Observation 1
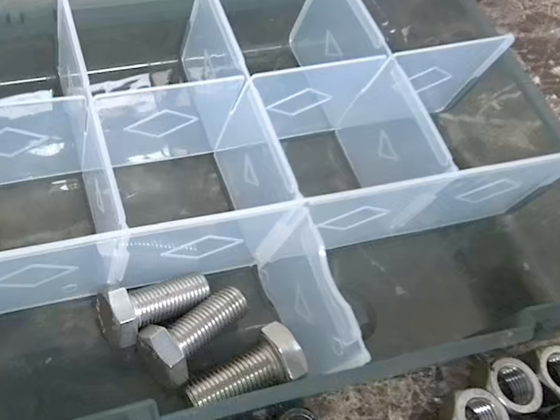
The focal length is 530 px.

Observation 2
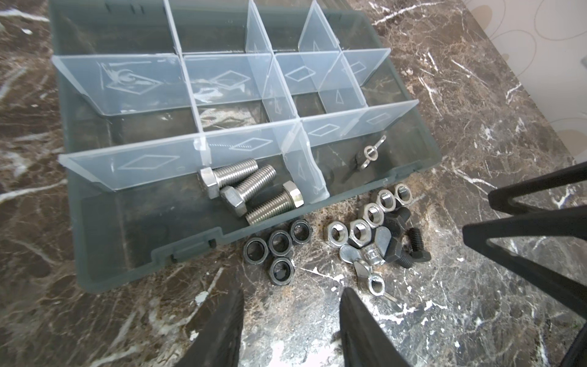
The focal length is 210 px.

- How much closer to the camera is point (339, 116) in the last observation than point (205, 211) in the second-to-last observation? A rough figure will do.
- 10cm
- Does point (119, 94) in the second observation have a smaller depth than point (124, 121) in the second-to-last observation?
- yep
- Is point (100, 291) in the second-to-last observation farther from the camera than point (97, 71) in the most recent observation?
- yep
